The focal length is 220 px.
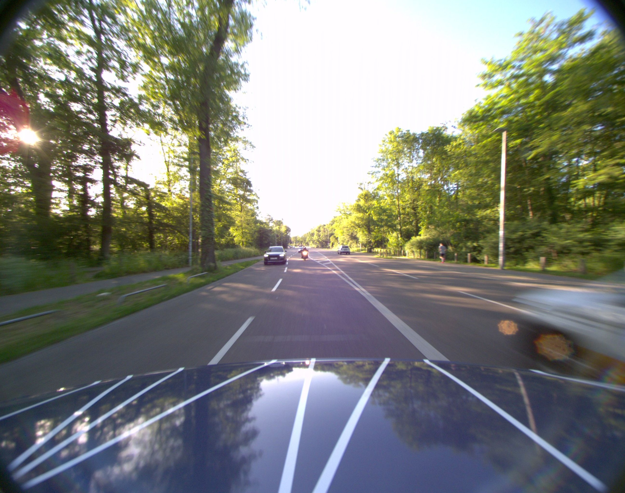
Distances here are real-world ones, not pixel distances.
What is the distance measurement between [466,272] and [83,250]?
26046 mm

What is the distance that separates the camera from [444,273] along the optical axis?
1255 centimetres

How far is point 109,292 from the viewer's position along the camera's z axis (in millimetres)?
7613

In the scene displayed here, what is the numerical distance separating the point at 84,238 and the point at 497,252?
92.0ft

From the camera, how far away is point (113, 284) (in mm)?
9492

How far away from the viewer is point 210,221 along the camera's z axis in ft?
39.2

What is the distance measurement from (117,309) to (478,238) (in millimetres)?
21804

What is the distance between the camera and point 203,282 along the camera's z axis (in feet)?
34.0

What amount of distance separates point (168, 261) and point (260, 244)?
31221 millimetres

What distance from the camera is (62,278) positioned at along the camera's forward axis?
8417mm

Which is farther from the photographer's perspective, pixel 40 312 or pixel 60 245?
pixel 60 245

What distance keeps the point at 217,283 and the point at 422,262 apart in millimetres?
17676

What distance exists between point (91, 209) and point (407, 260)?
26466 mm

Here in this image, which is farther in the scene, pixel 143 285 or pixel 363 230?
pixel 363 230

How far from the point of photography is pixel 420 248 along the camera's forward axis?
89.6 feet

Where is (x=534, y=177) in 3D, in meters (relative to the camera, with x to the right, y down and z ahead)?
(17.08, -5.55, 16.96)

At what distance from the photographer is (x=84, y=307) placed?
6.02 meters

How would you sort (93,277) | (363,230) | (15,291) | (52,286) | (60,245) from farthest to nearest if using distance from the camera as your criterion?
(363,230), (60,245), (93,277), (52,286), (15,291)

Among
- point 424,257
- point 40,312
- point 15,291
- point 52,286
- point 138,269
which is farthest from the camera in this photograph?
point 424,257

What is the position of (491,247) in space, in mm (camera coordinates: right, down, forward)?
(12428, -121, 15360)

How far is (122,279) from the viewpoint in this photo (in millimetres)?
10889

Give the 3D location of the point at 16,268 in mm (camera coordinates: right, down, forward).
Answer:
(-10022, 661, 7403)

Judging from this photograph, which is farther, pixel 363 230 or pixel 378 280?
pixel 363 230
